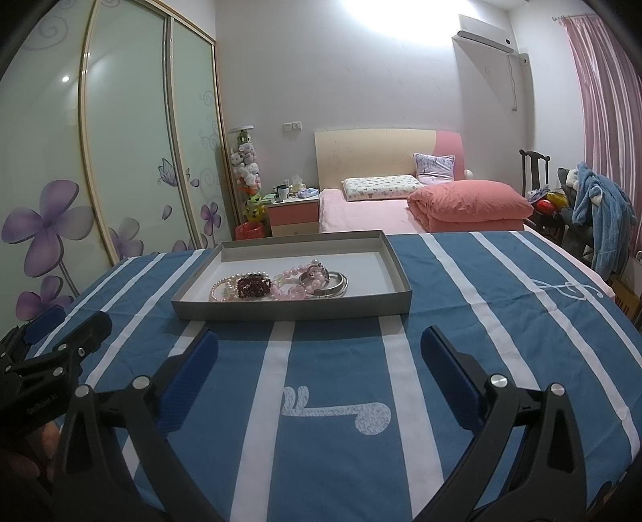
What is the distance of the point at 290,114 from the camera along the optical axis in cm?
198.3

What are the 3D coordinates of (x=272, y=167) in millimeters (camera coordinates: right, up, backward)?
(-454, 902, -2206)

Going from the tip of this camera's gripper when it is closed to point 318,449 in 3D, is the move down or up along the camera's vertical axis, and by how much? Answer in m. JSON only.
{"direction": "down", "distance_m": 0.113}

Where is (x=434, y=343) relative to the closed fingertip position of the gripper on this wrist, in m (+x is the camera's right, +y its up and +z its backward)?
(0.048, 0.002, 0.036)

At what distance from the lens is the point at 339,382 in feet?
0.708

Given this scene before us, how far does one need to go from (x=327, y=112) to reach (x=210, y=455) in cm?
239.1

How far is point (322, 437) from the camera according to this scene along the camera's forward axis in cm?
16.5

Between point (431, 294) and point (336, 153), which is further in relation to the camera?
point (336, 153)

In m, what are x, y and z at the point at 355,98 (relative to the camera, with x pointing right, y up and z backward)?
(0.327, 1.502, -1.903)

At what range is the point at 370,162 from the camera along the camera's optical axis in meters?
2.112

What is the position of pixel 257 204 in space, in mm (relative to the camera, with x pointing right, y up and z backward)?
(-560, 516, -2139)

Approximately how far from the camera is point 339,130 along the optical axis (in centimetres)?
201.1

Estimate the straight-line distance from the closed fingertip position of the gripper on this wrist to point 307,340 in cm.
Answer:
15.1

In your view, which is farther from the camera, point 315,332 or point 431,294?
point 431,294

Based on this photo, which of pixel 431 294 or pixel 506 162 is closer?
pixel 431 294

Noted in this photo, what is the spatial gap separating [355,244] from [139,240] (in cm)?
118.1

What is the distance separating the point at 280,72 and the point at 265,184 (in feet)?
3.763

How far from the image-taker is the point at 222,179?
82.02 inches

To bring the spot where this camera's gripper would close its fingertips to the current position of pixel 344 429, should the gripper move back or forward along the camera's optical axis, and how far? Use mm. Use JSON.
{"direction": "forward", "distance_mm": 40}

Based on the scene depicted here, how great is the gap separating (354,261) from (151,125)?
1488 mm

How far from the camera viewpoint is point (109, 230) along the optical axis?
0.821m

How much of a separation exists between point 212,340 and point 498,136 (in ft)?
10.065

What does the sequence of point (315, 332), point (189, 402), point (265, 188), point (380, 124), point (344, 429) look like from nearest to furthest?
point (189, 402) → point (344, 429) → point (315, 332) → point (380, 124) → point (265, 188)

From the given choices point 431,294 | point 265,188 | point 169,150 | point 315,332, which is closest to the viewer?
point 315,332

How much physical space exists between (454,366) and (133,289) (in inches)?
21.75

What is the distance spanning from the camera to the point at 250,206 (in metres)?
2.150

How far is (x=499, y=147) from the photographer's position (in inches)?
77.94
